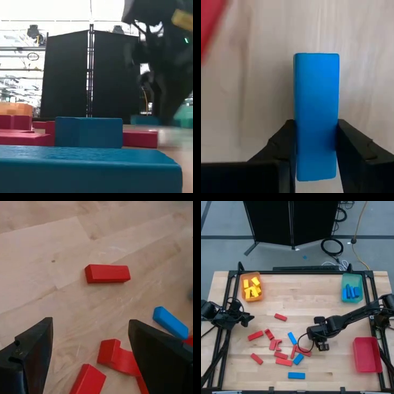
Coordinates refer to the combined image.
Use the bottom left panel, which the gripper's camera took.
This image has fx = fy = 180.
Question: Estimate the single red block near <107, 273>'s real width, not how big it looks in the image. Roughly is fine.
Answer: roughly 1 inch

Question: Quick one: depth of the single red block near <107, 273>? Roughly is fine.
Answer: roughly 11 inches

